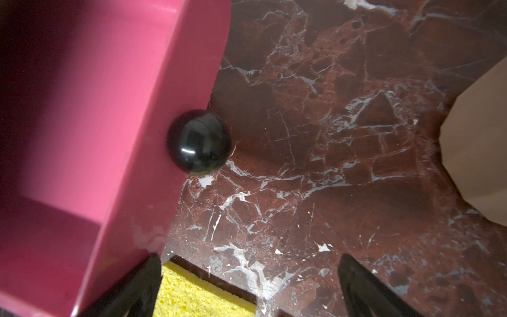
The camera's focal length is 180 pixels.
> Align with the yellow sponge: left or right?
left
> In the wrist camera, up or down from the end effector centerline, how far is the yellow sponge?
0.130 m down
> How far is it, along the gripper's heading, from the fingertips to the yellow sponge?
0.053 m
